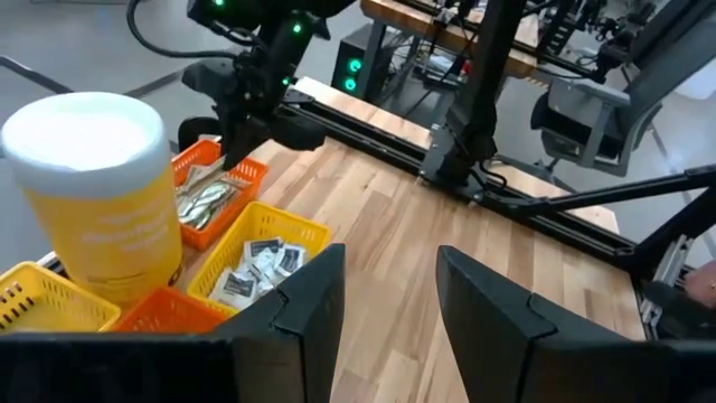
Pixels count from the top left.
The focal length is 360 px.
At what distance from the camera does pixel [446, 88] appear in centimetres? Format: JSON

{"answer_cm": 268.6}

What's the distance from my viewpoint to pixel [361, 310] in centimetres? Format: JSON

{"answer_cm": 46.6}

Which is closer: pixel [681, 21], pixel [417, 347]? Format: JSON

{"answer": "pixel [417, 347]"}

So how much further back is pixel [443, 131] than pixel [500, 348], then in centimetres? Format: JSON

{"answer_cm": 71.9}

